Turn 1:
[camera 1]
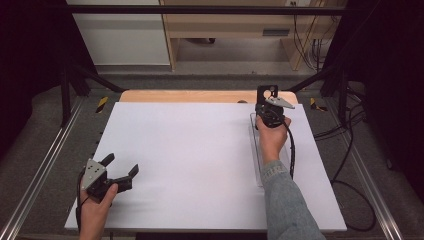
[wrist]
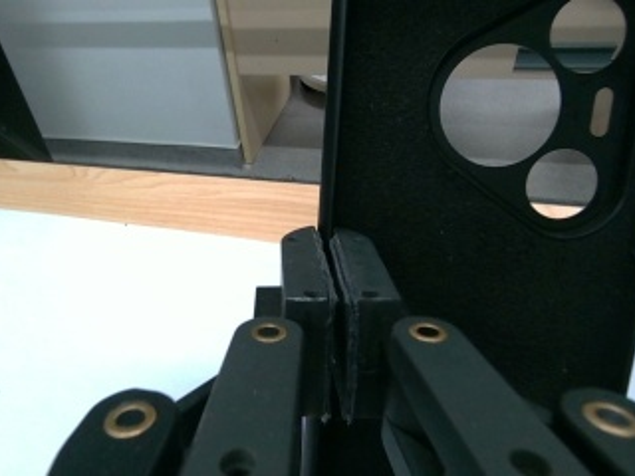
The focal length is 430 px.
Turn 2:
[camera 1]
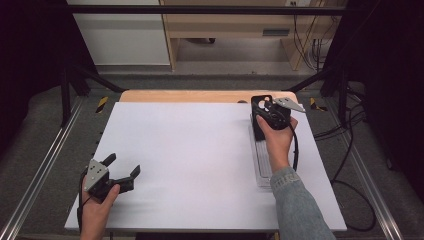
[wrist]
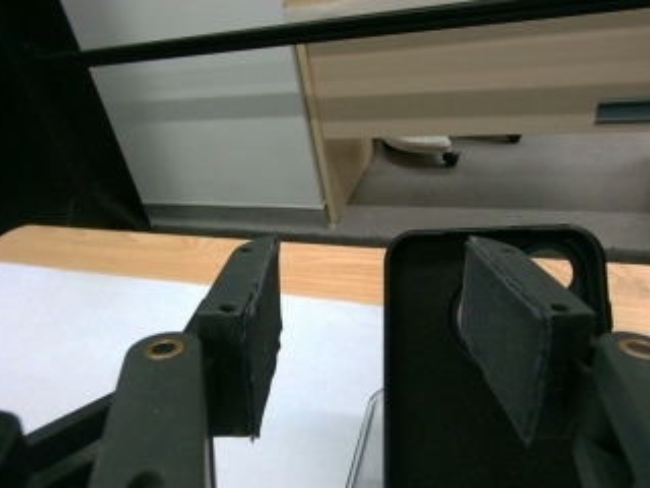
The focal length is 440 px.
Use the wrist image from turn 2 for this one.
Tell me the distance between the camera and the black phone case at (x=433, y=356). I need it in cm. I'd estimate 16.6 centimetres.
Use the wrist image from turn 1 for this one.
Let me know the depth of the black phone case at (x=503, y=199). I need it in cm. I'd estimate 11.0 centimetres.
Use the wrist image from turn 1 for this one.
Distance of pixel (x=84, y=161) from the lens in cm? 162.2 centimetres, roughly.
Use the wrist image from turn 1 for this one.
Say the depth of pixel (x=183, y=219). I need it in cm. It's 33.5 centimetres away.
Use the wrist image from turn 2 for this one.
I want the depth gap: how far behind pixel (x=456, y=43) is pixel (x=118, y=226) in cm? by 40.7 centimetres
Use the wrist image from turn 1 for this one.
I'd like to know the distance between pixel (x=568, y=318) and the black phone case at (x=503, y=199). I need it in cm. Just about 3.6 centimetres.
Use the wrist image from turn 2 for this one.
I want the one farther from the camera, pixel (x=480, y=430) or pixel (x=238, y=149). Pixel (x=238, y=149) is more distant.
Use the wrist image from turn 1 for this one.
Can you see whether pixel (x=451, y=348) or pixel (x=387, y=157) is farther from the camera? My answer is pixel (x=387, y=157).
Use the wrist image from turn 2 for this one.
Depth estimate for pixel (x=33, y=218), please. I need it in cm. Looks like 142.2 centimetres.
